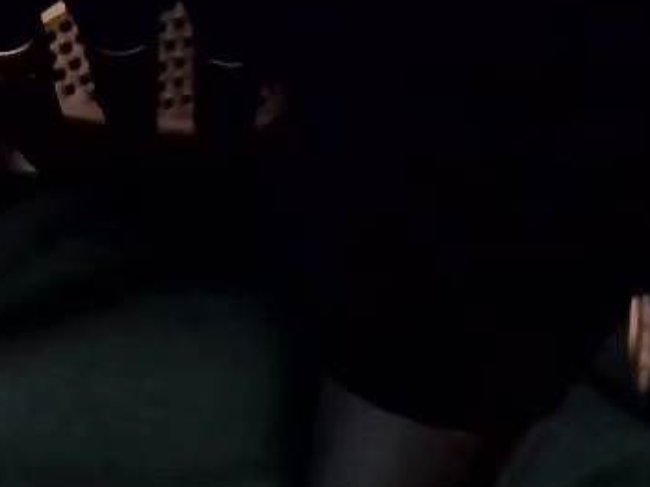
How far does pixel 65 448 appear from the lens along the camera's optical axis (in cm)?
7.8

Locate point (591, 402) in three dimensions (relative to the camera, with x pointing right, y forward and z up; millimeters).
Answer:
(50, 114, -30)

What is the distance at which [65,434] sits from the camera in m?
0.08

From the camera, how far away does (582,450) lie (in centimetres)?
11.0

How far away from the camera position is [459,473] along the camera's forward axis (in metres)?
0.09

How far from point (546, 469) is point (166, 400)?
2.74 inches

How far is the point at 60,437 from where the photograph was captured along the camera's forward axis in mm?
78

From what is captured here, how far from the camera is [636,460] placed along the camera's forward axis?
0.11 meters

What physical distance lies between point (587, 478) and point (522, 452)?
0.65 inches

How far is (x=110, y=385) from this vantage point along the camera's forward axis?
0.09 metres

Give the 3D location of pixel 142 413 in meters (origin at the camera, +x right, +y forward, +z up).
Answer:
(-0.029, 0.085, -0.027)

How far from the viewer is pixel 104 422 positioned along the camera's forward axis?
8.2cm

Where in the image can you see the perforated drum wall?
(71, 69)

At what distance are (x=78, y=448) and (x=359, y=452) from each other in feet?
0.14
